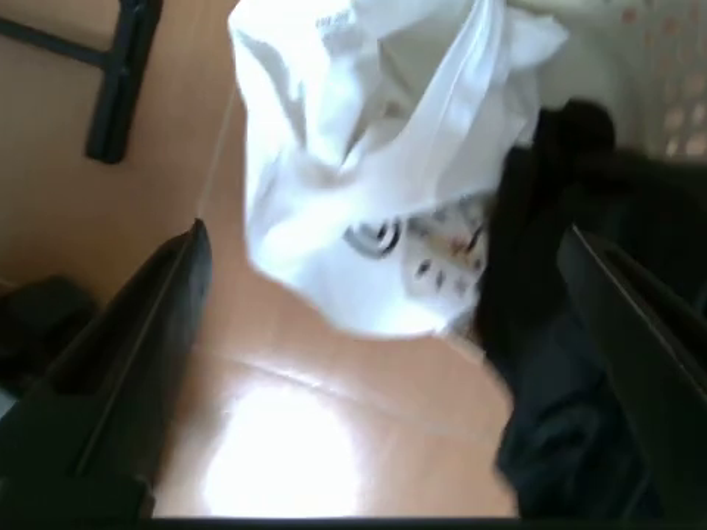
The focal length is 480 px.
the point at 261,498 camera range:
26.6 inches.
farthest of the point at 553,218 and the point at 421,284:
The point at 553,218.
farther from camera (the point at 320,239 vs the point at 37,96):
The point at 37,96.
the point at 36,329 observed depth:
19.4 inches.
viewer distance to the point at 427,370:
25.4 inches.
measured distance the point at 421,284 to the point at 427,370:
15.2 inches.
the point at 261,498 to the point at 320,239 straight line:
20.7 inches.
